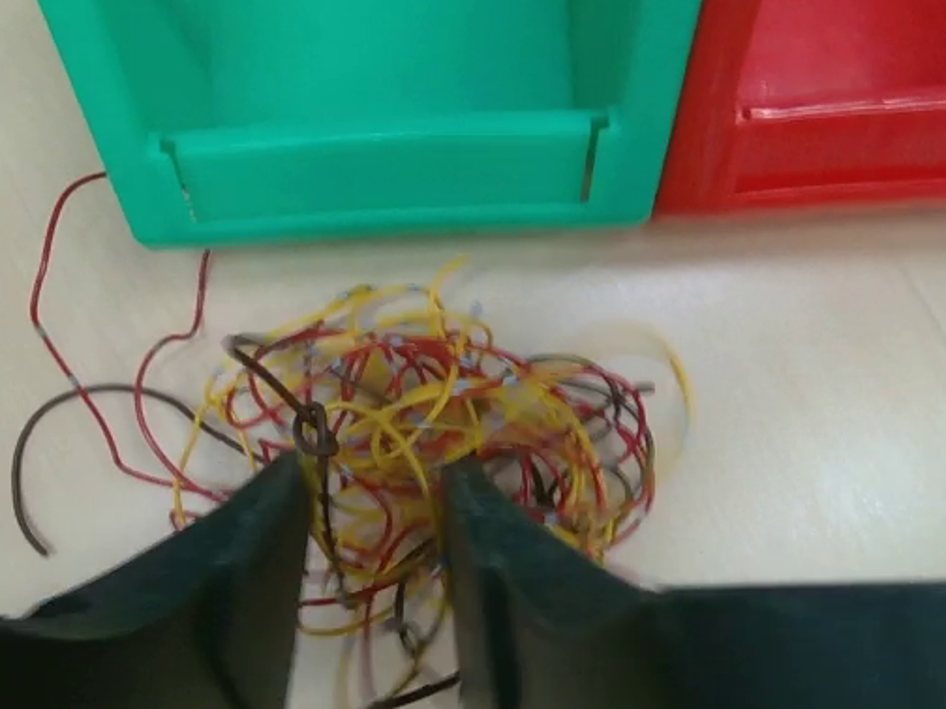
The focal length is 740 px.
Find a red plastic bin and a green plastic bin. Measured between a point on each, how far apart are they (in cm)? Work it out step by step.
Red plastic bin: pixel (853, 102), depth: about 15.3 cm
Green plastic bin: pixel (284, 81), depth: about 20.1 cm
Gap in the image plane: about 13.0 cm
Depth gap = 20.1 - 15.3 = 4.8 cm
Total distance = sqrt(gap in the image plane^2 + depth gap^2) = sqrt(13.0^2 + 4.8^2) = 13.9 cm
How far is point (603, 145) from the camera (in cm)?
15.4
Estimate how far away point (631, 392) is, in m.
0.20
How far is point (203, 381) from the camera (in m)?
0.20
